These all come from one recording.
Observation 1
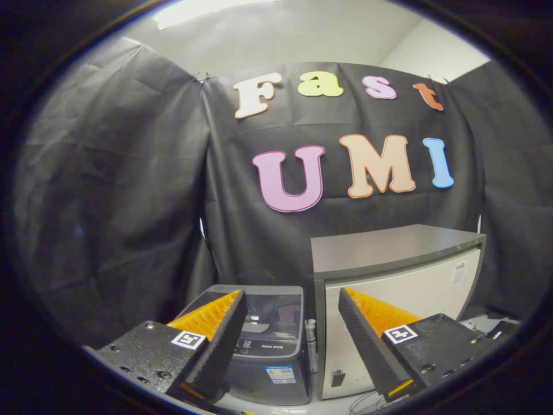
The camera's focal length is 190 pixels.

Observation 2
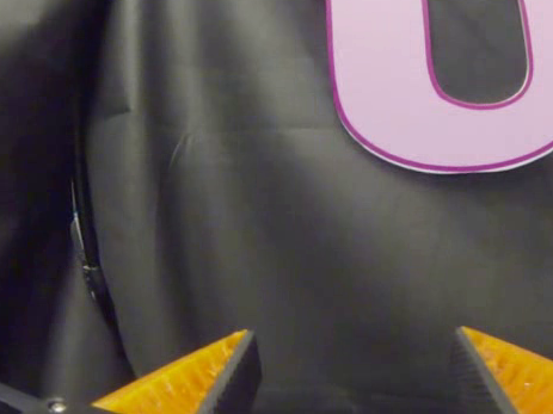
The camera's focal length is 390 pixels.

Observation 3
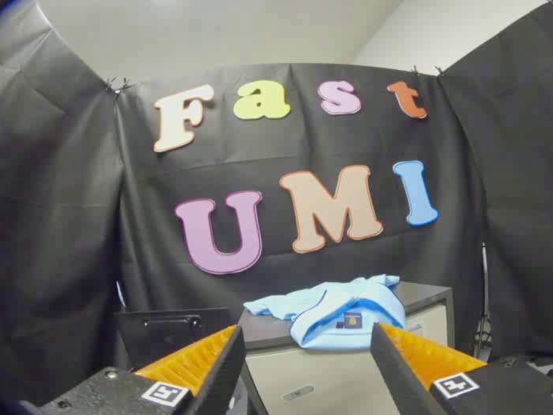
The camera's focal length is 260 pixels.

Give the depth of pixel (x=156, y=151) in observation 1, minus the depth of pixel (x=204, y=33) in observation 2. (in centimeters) 20.2cm
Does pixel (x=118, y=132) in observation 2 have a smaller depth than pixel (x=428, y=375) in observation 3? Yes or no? no
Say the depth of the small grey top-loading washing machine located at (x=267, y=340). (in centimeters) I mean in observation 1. 36.5cm
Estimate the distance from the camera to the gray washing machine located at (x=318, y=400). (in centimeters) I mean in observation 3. 29.7cm
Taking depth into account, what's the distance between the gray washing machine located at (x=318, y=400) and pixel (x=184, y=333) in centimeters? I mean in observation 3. 41.8cm
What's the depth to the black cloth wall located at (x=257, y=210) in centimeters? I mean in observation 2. 35.4cm
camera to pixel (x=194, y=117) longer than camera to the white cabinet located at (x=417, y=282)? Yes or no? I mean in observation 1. yes
